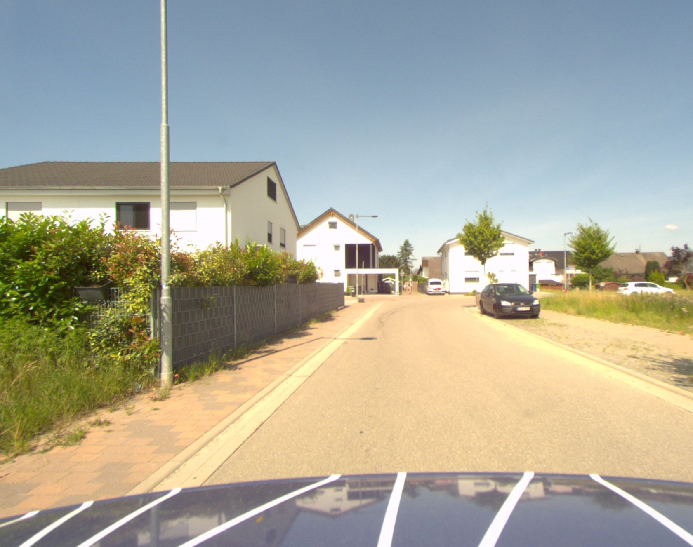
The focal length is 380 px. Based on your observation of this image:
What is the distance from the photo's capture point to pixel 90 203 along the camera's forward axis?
19.5 m

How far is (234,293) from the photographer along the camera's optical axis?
856cm

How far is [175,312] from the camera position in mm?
6548

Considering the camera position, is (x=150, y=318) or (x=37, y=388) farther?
(x=150, y=318)

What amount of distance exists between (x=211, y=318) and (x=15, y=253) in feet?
9.25

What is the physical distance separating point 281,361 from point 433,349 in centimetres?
361

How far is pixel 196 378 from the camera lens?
633 cm

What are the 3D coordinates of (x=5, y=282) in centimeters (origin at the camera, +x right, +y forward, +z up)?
(-448, 583, -14)

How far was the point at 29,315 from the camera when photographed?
582 centimetres

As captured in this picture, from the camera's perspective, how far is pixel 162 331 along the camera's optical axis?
5766mm

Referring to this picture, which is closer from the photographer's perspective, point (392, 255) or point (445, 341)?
point (445, 341)

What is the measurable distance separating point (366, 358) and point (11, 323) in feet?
18.7

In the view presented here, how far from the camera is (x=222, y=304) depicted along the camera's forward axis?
8066 mm

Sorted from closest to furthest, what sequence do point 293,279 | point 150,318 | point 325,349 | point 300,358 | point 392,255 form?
point 150,318 < point 300,358 < point 325,349 < point 293,279 < point 392,255

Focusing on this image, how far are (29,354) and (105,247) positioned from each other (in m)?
1.78

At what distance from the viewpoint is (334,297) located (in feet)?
64.2

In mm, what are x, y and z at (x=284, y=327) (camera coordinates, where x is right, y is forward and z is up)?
(-1747, 11807, -1660)

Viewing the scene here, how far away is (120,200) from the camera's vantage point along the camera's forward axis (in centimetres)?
1933

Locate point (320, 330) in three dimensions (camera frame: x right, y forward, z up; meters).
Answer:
(-0.75, 12.86, -1.93)

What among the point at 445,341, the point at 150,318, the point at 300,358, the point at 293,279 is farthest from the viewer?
the point at 293,279

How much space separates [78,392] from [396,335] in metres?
8.03

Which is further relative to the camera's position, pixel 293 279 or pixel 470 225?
pixel 470 225

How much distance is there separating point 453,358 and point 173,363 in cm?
524
